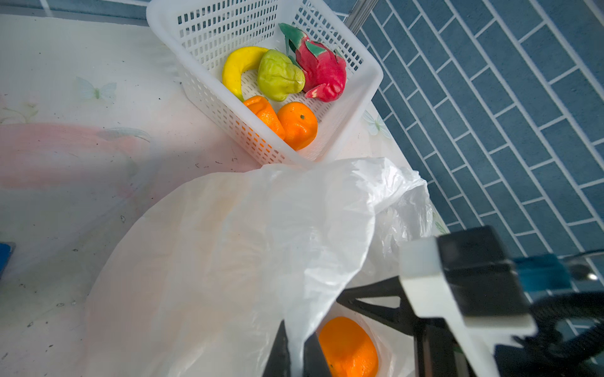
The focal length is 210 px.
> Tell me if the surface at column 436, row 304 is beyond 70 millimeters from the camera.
yes
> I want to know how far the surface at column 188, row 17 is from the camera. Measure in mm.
268 millimeters
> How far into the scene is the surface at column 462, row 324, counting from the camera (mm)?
98 millimeters
